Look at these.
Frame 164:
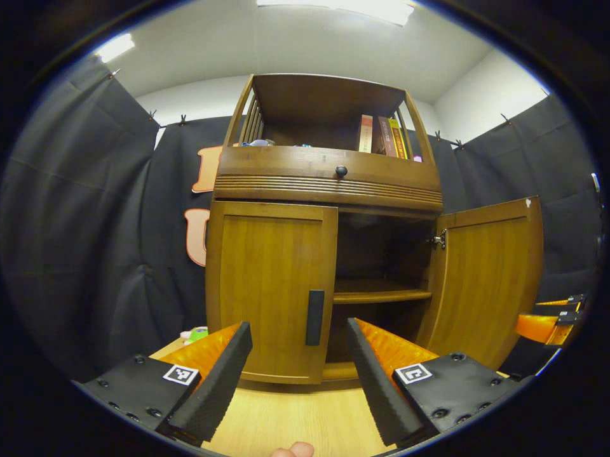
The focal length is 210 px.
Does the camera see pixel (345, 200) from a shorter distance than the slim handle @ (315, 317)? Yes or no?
no
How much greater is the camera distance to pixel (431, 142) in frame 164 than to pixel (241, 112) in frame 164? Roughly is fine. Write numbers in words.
sixty centimetres
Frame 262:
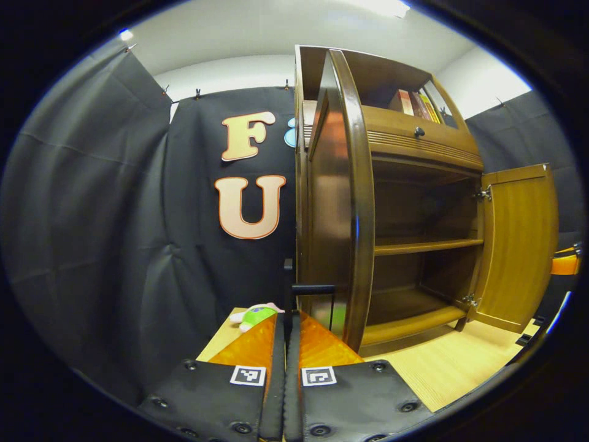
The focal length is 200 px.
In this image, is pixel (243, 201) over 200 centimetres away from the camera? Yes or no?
no
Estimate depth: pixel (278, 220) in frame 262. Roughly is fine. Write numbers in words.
ninety-three centimetres
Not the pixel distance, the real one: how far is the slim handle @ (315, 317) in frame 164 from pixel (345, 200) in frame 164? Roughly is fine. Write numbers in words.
thirty centimetres
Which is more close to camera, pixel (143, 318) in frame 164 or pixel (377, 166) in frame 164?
pixel (377, 166) in frame 164
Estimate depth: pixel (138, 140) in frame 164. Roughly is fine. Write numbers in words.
eighty-three centimetres
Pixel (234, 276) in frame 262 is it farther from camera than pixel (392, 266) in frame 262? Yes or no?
yes
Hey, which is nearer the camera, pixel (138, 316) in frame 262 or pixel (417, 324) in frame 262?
pixel (417, 324) in frame 262
